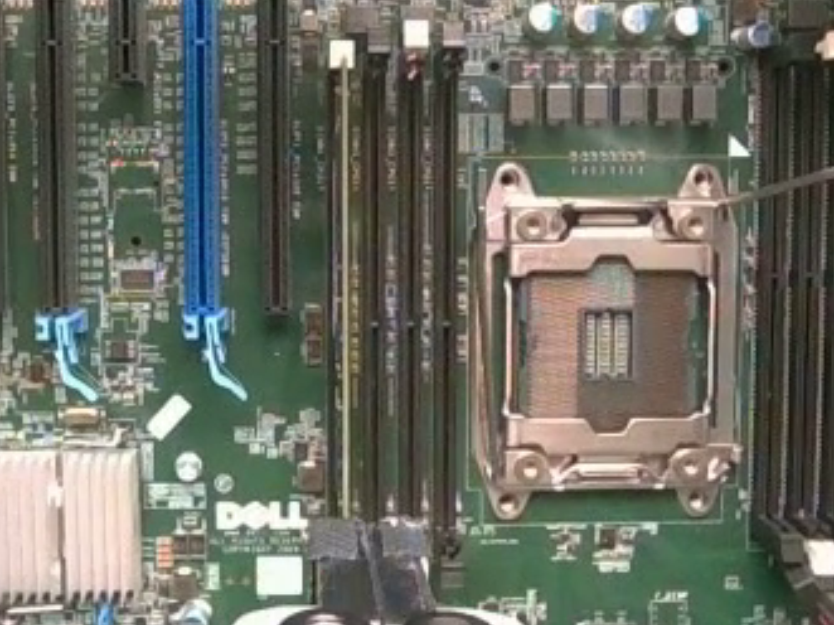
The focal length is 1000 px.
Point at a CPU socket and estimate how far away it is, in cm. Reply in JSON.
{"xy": [603, 296], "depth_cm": 28.5}
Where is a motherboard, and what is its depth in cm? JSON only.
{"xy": [437, 99], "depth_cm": 28.0}
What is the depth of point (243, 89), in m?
0.284
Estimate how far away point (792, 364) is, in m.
0.287
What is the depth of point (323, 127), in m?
0.284
